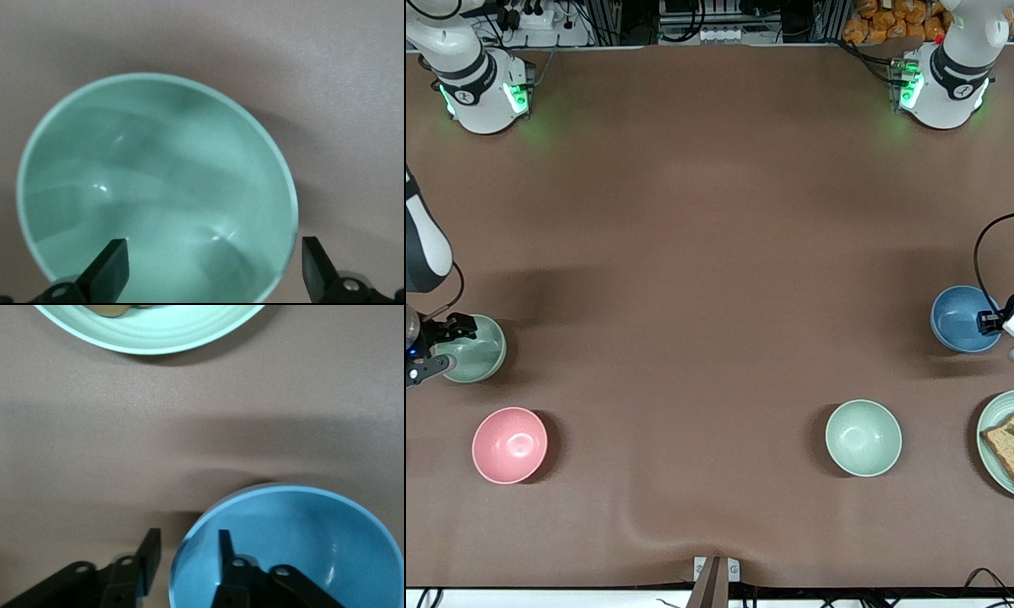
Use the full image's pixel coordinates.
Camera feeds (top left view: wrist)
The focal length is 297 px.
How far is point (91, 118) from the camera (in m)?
0.16
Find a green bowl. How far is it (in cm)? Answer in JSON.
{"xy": [158, 187], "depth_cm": 19.2}
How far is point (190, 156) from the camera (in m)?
0.18
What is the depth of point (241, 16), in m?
0.17
